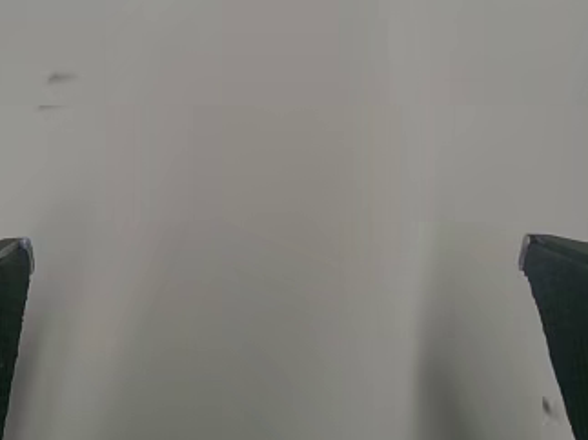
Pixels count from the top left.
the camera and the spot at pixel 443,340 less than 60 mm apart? no
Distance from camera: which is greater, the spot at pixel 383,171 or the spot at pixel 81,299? spot at pixel 383,171
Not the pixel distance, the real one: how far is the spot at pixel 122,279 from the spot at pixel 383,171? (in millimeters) 60
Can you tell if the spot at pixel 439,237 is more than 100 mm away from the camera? yes
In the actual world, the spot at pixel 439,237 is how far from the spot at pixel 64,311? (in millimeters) 76
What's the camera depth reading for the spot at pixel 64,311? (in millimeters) 134
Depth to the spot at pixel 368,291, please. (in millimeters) 143
